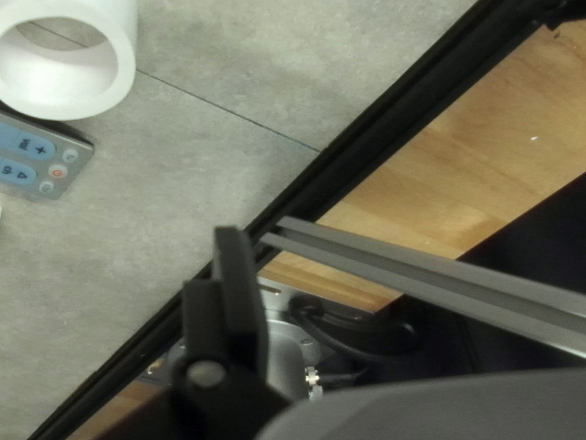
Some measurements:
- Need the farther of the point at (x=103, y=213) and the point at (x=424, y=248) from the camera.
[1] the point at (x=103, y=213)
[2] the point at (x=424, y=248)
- 2
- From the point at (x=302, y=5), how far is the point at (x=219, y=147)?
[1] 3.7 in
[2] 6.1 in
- 1
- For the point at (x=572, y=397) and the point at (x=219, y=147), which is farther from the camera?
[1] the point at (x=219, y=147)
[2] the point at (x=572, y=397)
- 1
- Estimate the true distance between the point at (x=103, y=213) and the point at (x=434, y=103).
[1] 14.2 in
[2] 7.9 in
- 2
